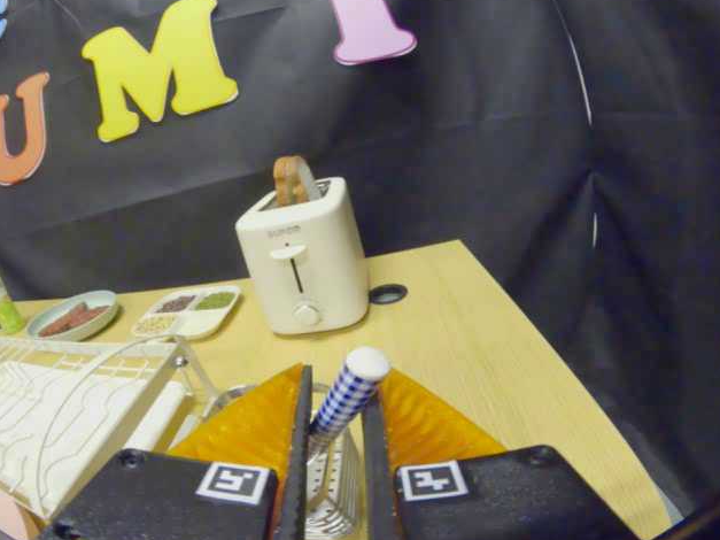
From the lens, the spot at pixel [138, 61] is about 21 in away.
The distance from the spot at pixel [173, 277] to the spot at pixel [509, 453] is 31 in.
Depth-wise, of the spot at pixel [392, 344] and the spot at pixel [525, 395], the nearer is the spot at pixel [525, 395].
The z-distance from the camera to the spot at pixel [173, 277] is 29 in.
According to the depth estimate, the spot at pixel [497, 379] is 11 in from the camera.
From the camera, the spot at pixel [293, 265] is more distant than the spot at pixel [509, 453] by 12 in.
